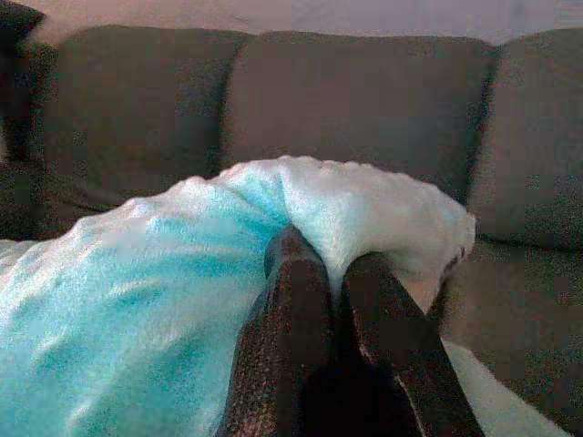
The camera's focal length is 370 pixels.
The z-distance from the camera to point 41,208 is 0.812 m.
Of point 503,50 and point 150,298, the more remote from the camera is point 503,50.
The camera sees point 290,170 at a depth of 0.119 m.
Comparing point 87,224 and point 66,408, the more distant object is point 87,224.
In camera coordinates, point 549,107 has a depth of 0.490 m.
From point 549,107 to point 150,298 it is 0.579 m.
